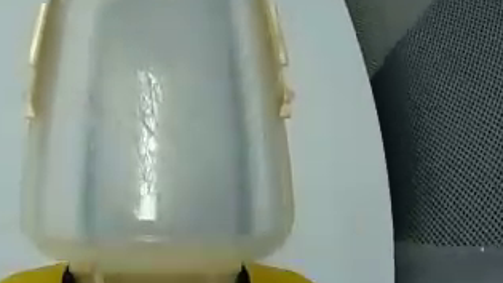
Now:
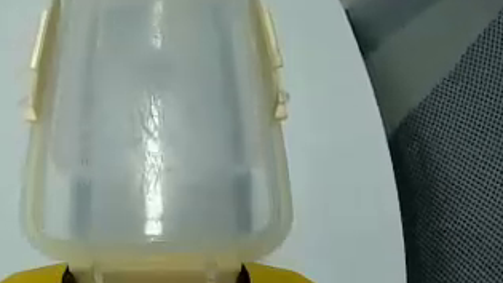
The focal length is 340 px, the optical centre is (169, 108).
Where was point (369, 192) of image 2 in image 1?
[326, 16]
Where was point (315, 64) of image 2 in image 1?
out of view
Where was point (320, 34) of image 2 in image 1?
out of view
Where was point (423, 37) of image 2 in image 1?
out of view
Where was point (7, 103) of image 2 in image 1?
out of view
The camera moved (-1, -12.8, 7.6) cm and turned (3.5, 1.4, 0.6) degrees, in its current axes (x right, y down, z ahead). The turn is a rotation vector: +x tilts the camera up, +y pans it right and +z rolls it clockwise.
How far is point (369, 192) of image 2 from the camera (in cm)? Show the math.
Same point in image 1: (326, 16)
Lens distortion: too large to triangulate
Depth ≈ 20.9 cm
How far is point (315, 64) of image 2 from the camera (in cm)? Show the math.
Same point in image 1: out of view, so can't triangulate
Depth ≈ 25.8 cm
